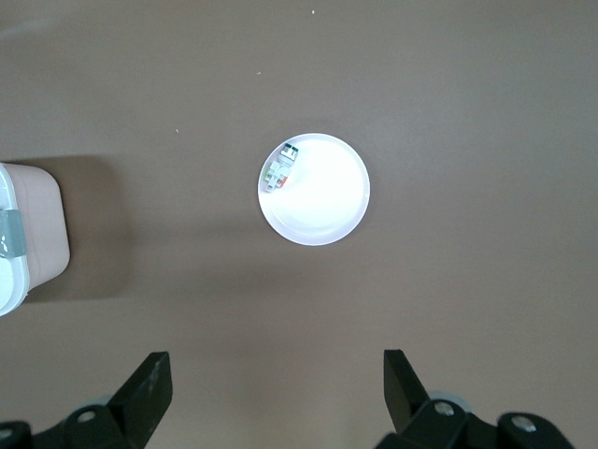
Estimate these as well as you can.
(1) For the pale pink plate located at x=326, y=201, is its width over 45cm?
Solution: no
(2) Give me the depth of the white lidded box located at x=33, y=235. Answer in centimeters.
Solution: about 53.8cm
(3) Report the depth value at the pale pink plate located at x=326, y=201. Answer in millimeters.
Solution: about 614mm
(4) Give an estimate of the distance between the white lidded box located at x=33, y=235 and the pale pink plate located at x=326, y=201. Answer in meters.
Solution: about 0.456m
